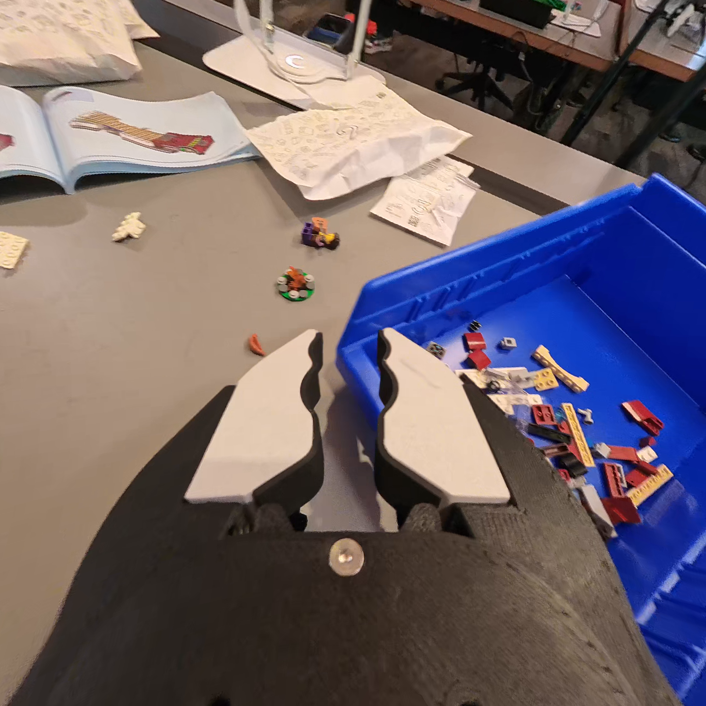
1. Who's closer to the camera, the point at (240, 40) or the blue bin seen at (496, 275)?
the blue bin seen at (496, 275)
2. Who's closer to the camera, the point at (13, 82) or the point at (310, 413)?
the point at (310, 413)
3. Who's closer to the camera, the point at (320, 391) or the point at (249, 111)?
the point at (320, 391)
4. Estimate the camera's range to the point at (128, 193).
29.2 centimeters
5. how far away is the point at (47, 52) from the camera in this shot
31.9 centimeters
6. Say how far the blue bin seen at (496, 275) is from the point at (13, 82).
55.6 centimeters
